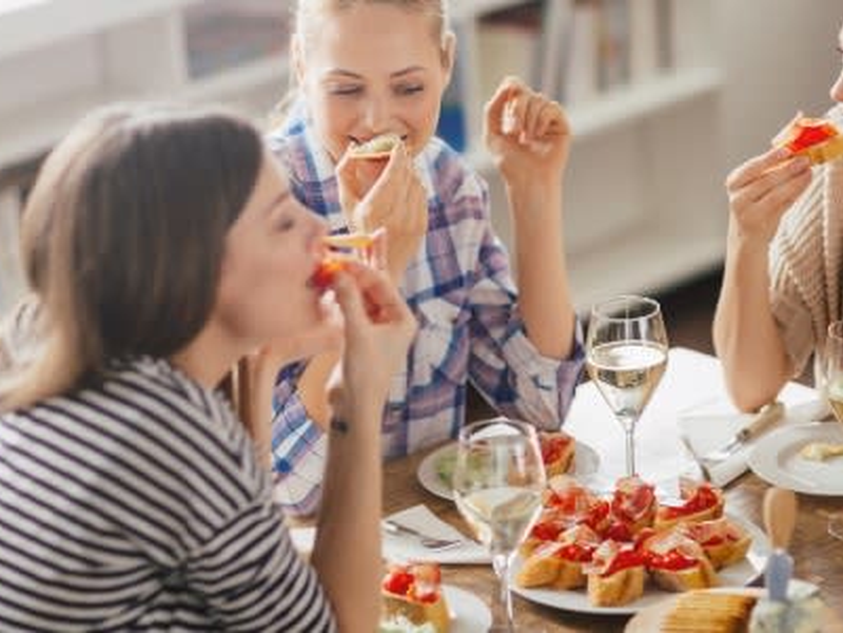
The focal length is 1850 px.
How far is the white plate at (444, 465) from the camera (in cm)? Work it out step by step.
Endpoints: (416, 470), (599, 470)
Actual size: about 20.9 cm
Size in the image = 599 - 416 = 183 px
Distance from the camera = focal length * actual size / size in the image = 1850 * 20.9 / 183 = 211.3 cm
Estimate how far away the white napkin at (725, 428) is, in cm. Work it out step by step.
Endpoints: (697, 467), (817, 391)
Actual size: about 16.9 cm
Size in the image = sqrt((817 - 697)^2 + (467 - 391)^2) = 142 px
Distance from the camera = focal length * actual size / size in the image = 1850 * 16.9 / 142 = 220.2 cm
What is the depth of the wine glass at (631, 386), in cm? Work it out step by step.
Endpoints: (626, 295), (626, 476)
Actual size: about 19.8 cm
Size in the image = 476 - 295 = 181 px
Distance from the camera = focal length * actual size / size in the image = 1850 * 19.8 / 181 = 202.4 cm
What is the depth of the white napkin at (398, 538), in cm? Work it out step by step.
Endpoints: (291, 537), (483, 546)
Actual size: about 20.1 cm
Size in the image = sqrt((483 - 291)^2 + (546 - 537)^2) = 192 px
Distance from the camera = focal length * actual size / size in the image = 1850 * 20.1 / 192 = 193.7 cm
